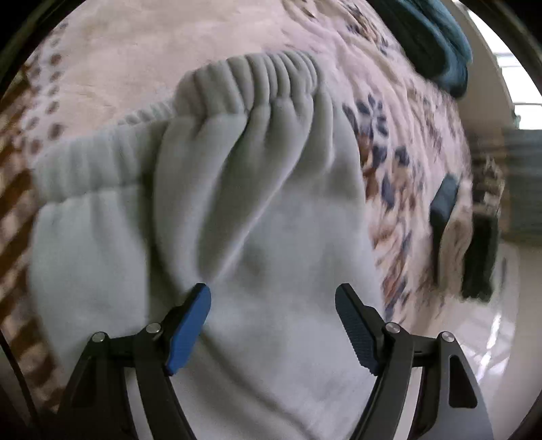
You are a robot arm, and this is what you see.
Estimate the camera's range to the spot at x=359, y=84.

~8.8in

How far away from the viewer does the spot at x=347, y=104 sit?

~8.2in

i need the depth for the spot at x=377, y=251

~9.5in

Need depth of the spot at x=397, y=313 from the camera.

~11.8in

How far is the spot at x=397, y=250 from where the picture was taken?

~10.7in

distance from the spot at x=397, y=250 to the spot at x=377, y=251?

~2.5in

